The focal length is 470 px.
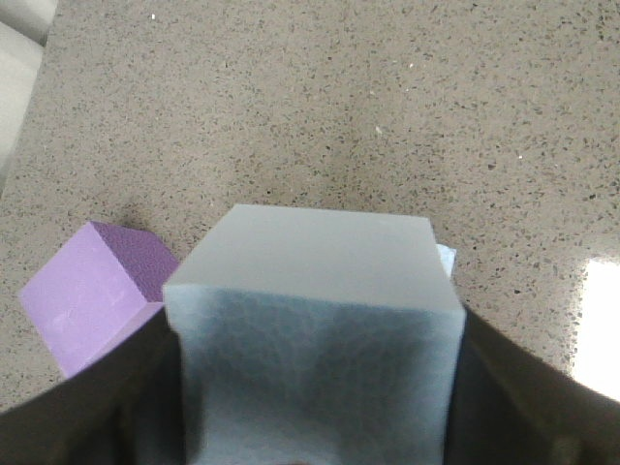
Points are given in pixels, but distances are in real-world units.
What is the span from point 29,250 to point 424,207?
276mm

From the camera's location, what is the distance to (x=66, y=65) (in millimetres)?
365

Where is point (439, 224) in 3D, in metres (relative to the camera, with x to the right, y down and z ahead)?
(0.071, 0.007, 0.263)

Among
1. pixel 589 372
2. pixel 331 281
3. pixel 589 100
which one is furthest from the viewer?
pixel 589 100

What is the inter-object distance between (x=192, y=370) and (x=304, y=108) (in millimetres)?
226

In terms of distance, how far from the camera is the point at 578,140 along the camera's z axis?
0.821 ft

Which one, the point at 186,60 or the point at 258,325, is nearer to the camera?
the point at 258,325

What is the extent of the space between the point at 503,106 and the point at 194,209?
19.6 centimetres

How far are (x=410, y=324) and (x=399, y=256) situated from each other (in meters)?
0.022

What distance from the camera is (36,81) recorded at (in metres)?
0.371

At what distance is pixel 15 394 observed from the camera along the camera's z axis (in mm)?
319

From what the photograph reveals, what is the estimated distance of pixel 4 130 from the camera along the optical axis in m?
0.368

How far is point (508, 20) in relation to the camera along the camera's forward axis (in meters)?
0.273

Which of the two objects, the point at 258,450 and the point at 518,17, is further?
the point at 518,17

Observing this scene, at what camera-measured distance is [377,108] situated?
285mm

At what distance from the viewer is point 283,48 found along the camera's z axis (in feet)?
1.024

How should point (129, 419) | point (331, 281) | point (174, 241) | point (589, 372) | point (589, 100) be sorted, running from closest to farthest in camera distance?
point (129, 419) < point (331, 281) < point (589, 372) < point (589, 100) < point (174, 241)

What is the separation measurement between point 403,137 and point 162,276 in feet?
0.526

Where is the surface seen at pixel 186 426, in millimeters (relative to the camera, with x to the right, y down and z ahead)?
(-26, 45, 99)

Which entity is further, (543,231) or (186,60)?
(186,60)

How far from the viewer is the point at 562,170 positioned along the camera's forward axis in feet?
0.819

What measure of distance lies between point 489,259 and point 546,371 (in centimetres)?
18.0

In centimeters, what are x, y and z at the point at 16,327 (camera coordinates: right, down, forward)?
(-20.2, 8.1, 33.0)
